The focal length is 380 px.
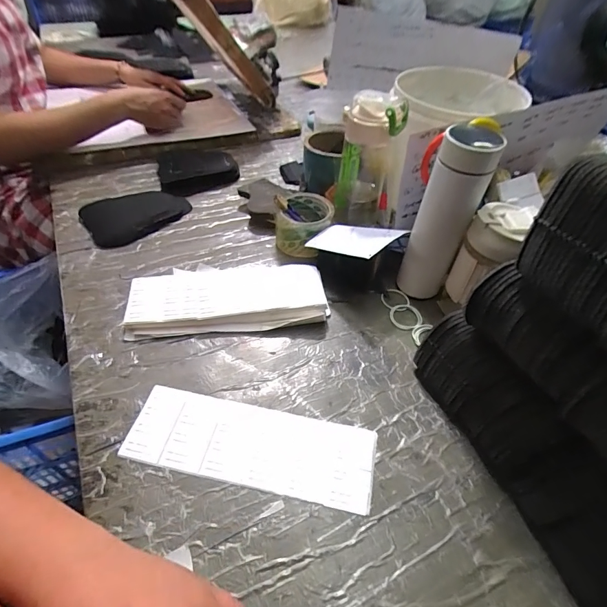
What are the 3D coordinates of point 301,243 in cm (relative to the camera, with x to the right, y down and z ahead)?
(-0.4, -9.3, 59.5)

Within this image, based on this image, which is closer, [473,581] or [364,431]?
[473,581]

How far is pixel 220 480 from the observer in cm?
37.4

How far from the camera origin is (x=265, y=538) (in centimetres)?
34.3

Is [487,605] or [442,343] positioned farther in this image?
[442,343]

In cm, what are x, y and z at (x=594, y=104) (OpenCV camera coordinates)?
(38.9, -26.6, 51.4)

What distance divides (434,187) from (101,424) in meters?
0.459

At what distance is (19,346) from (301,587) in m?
0.780

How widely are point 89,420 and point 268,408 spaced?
190 millimetres

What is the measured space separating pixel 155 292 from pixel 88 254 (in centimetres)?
15.4

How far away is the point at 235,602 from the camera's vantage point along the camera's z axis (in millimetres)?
266

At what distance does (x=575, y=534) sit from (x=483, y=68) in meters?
0.722

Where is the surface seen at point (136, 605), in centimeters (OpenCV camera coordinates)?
(-9.8, 17.7, 22.5)

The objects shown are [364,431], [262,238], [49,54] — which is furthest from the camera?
[49,54]

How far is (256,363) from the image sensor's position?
47.2cm

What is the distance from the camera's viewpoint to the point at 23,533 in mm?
254

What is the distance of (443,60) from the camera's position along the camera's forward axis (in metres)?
0.693

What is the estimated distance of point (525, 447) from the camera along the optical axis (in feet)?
1.150

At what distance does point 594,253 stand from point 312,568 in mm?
329

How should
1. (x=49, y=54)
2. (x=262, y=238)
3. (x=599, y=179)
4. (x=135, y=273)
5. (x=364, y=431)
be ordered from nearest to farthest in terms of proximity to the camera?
1. (x=599, y=179)
2. (x=364, y=431)
3. (x=135, y=273)
4. (x=262, y=238)
5. (x=49, y=54)

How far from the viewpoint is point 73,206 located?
65.1 centimetres

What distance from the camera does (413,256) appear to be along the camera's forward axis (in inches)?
21.11
